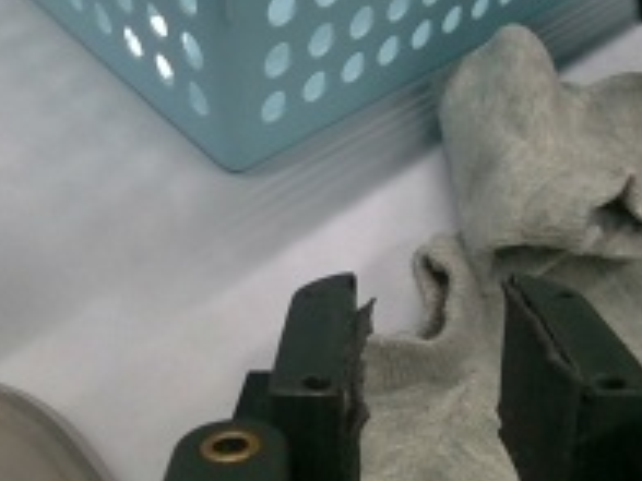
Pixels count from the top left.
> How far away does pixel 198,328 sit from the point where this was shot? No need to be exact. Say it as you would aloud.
Eighteen centimetres.
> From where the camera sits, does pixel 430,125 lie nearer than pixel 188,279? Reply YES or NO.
NO.
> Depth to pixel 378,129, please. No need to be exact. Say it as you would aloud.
Twenty-three centimetres.
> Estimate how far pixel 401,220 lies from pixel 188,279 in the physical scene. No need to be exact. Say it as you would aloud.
Six centimetres.
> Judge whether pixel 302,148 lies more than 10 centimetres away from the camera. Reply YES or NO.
YES.
